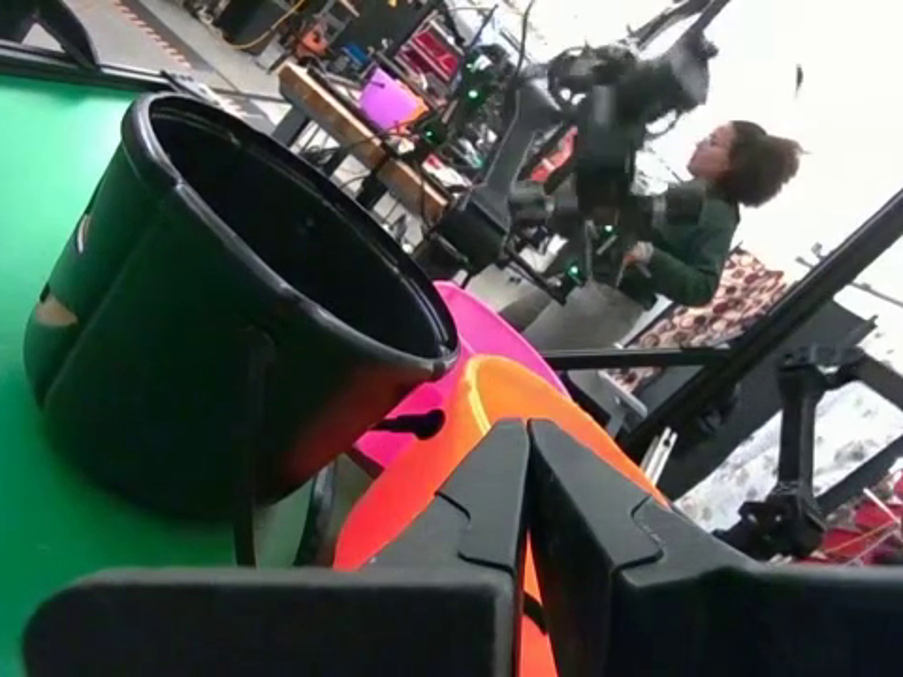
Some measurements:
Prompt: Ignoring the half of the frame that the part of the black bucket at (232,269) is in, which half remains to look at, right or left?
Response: Right.

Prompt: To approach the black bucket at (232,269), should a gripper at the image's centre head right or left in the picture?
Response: Left.

